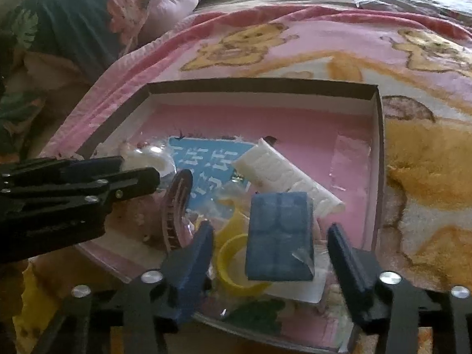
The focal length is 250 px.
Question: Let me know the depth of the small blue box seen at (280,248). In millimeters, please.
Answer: Approx. 108 millimeters

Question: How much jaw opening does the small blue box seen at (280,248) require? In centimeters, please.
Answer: Approx. 2.9 centimeters

